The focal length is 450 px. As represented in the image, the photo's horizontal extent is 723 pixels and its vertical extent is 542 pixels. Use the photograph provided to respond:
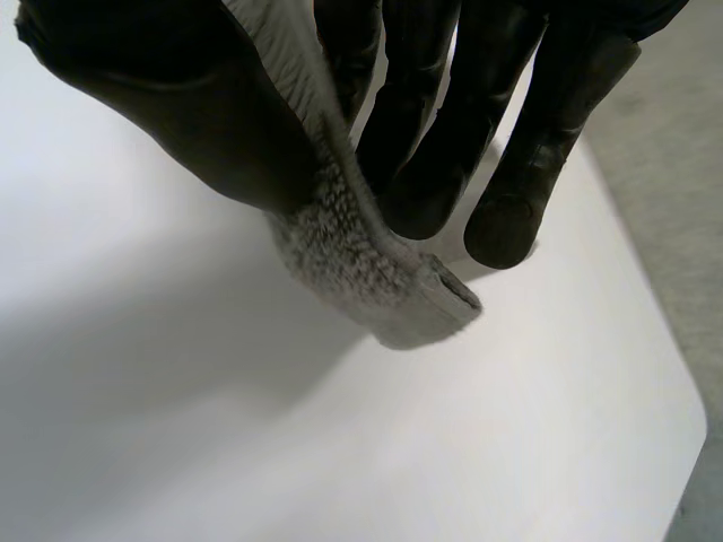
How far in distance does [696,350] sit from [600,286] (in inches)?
6.97

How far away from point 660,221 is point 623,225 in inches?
1.79

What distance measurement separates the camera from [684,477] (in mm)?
535

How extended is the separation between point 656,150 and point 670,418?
1.136ft

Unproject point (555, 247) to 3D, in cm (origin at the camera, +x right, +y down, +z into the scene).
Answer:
(24.2, -2.4, 54.4)

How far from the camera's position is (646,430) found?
524 mm

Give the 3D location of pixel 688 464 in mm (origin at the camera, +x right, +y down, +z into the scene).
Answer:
(411, 245, 547)

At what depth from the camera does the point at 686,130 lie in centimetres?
55.3

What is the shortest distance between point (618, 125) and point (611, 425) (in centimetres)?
39.5

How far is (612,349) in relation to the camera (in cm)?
54.5

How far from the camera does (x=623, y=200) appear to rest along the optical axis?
623mm

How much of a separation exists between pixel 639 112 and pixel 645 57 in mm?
67

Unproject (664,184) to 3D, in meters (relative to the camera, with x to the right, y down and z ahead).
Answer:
(0.407, -0.110, 0.583)

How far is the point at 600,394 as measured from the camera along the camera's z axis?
1.643 feet

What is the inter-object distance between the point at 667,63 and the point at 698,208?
0.612 ft

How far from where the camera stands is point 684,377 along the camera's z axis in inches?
23.67

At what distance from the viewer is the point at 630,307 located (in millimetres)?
589

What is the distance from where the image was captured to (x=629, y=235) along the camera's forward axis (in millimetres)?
627
